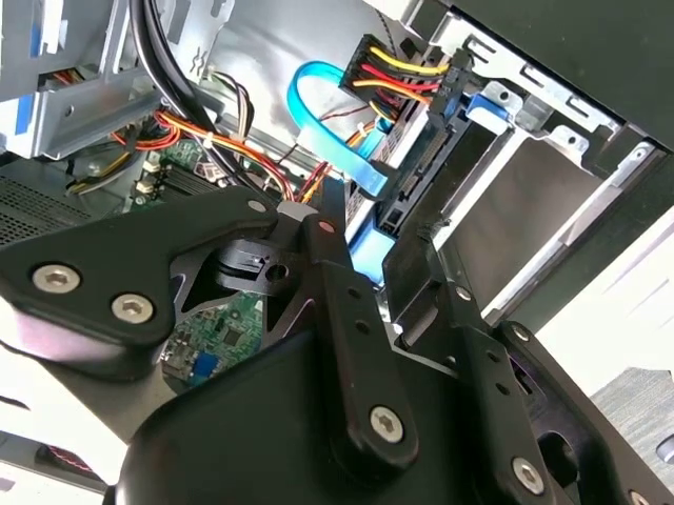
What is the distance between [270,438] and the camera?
60 millimetres

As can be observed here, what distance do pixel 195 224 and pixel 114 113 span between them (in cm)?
20.1

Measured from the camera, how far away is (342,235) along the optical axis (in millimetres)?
117

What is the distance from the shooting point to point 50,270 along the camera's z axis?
0.215 feet

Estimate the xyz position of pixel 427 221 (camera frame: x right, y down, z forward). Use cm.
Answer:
(4.4, -1.4, 20.1)

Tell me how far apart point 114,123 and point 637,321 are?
48.9cm

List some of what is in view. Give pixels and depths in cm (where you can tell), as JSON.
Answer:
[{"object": "flat blue cable", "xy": [308, 117]}, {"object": "long black plug", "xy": [418, 177], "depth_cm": 19.1}, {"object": "green board", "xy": [216, 337], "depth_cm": 43.2}, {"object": "computer case", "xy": [269, 47], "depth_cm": 30.6}]

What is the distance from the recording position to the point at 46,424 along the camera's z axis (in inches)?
2.68

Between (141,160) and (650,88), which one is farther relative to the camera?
(141,160)

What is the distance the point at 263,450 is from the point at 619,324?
46.9cm

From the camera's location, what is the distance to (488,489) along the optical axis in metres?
0.07

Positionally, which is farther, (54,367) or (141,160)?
(141,160)

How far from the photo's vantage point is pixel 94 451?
6.4cm

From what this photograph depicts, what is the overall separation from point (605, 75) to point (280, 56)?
0.748 feet

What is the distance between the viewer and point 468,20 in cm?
14.4

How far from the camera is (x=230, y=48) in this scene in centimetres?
30.8

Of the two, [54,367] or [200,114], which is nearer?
[54,367]

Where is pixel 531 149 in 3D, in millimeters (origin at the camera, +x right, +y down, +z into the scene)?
(131, -67, 278)
